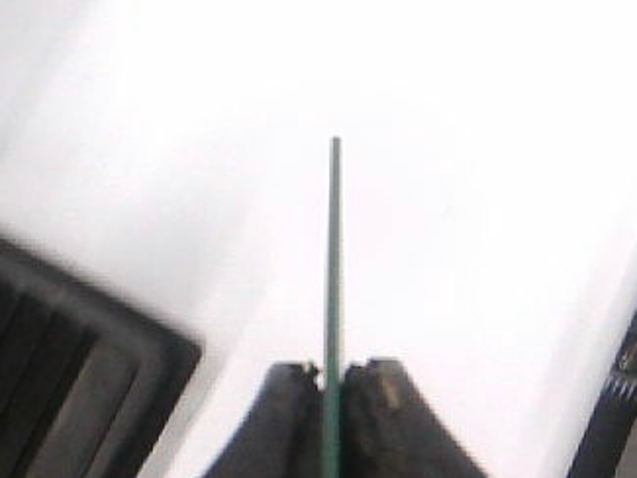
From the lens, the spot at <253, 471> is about 95 mm away.
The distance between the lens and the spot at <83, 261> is 287 mm.
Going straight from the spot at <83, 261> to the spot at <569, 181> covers 147 mm.
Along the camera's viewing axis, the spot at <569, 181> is 287 mm out.
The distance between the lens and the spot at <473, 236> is 286 mm.
